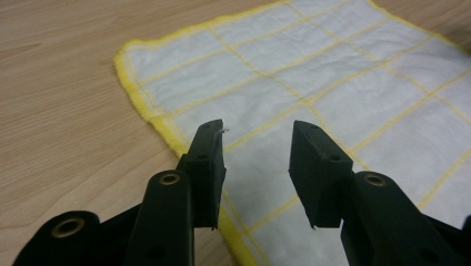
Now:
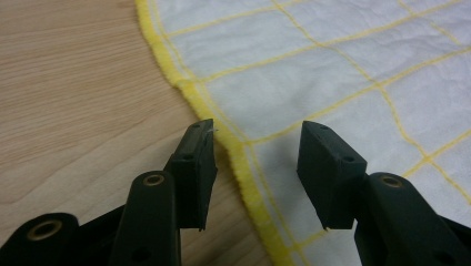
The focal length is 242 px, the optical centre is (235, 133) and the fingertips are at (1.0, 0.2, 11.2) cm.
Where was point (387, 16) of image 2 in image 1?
[317, 44]
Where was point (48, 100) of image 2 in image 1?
[49, 145]
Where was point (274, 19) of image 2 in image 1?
[226, 59]
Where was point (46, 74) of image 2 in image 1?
[46, 125]
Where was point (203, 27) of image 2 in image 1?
[169, 72]
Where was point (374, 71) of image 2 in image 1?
[304, 91]
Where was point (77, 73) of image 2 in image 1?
[71, 121]
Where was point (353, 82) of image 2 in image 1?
[286, 101]
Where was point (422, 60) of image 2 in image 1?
[341, 77]
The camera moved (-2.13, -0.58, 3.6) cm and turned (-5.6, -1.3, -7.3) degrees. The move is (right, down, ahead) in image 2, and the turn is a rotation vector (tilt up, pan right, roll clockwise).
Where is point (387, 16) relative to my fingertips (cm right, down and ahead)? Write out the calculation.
Match in image 1: (317, 44)
Lens distortion: small
Corrected for the turn = (317, 44) rotated by (5.6, 1.3, 7.3) degrees = (339, 27)
Disparity in x = 339 − 387 = -48 px
Pixels from centre = 339 − 235 = 104 px
Depth = (focal length × move right − pixels from centre × move ahead) / disparity = (242 × (-2.13) − 104 × 3.6) / (-48) = (-515.46 − 374.4) / (-48) = -889.86 / (-48) = 18.5 cm
Right of the camera ≈ 11.7 cm
Down from the camera ≈ -9.1 cm
From the fingertips = (right, down, depth) − fingertips = (11.7, -9.1, 18.5) − (1.0, 0.2, 11.2) = (10.7, -9.3, 7.3) cm
Is that point where the fingertips would close? no
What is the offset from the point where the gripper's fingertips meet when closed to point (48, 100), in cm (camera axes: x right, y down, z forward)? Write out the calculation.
Match in image 1: (49, 145)
Lens distortion: small
Corrected for the turn = (49, 145) rotated by (5.6, 1.3, 7.3) degrees = (58, 98)
Disparity in x = 58 − 48 = 10 px
Pixels from centre = 58 − 235 = -177 px
Depth = (focal length × move right − pixels from centre × move ahead) / disparity = (242 × (-2.13) − (-177) × 3.6) / 10 = (-515.46 − (-637.2)) / 10 = 121.74 / 10 = 12.2 cm
Right of the camera ≈ -9.6 cm
Down from the camera ≈ -1.7 cm
From the fingertips = (right, down, depth) − fingertips = (-9.6, -1.7, 12.2) − (1.0, 0.2, 11.2) = (-10.6, -1.9, 1.0) cm
Is that point where the fingertips would close? no
